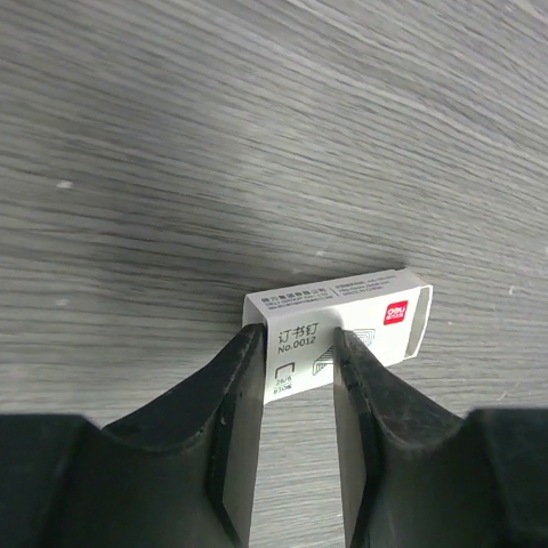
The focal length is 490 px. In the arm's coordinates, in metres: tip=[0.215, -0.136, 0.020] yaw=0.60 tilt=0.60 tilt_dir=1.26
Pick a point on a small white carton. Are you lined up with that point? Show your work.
Small white carton: pixel (377, 303)
Spot straight below the gripper: (294, 335)
Offset right in the picture ~ 0.026 m
Offset up in the picture ~ 0.006 m
Picture right, in the arm's axes = (cos(yaw), sin(yaw)) = (cos(0.60), sin(0.60)) = (0.825, 0.565)
Picture up, in the arm's axes = (-sin(yaw), cos(yaw)) = (-0.565, 0.825)
Move = offset right * picture right + offset up * picture up = 0.026 * (0.825, 0.565) + 0.006 * (-0.565, 0.825) = (0.018, 0.020) m
Target = tip + move = (0.215, -0.136) + (0.018, 0.020) = (0.233, -0.116) m
Distance to move = sqrt(0.018**2 + 0.020**2) = 0.027 m
Lined up (within 0.02 m)? 0.027 >= 0.02, so no
